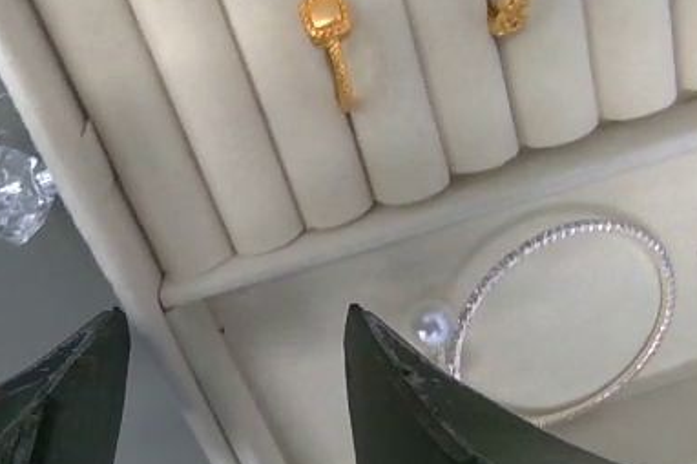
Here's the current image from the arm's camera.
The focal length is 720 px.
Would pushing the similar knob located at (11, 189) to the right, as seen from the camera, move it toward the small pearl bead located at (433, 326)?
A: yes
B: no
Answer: A: yes
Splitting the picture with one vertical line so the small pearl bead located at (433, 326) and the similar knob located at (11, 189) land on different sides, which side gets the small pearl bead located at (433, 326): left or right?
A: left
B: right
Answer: B: right
